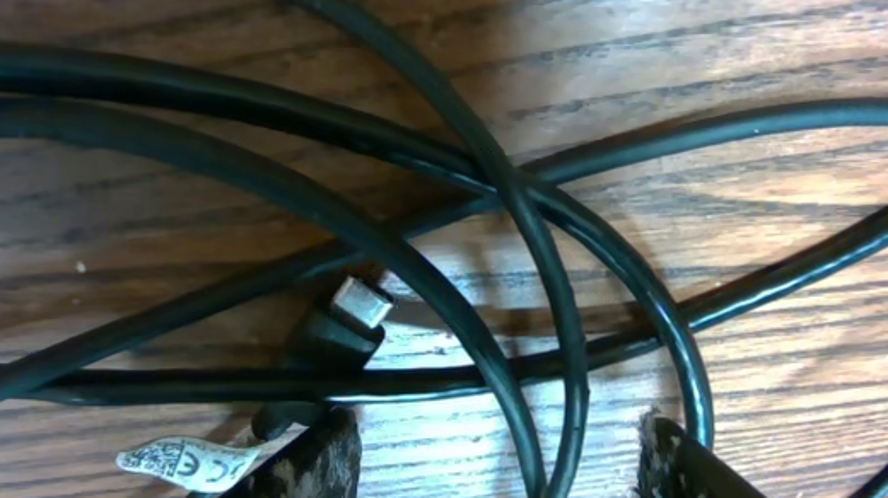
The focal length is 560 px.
**Question:** How far left or right, up or down, and forward or back must the fingertips move to reach the small white tag?
**Answer:** left by 2.0 inches, down by 0.1 inches, back by 0.2 inches

